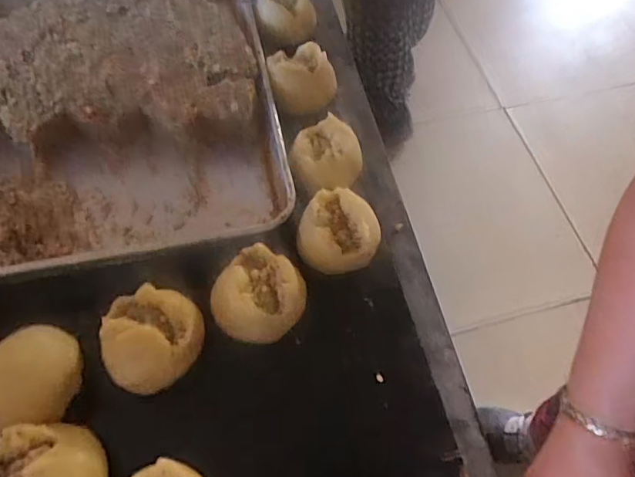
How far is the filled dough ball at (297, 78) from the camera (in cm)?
61.5
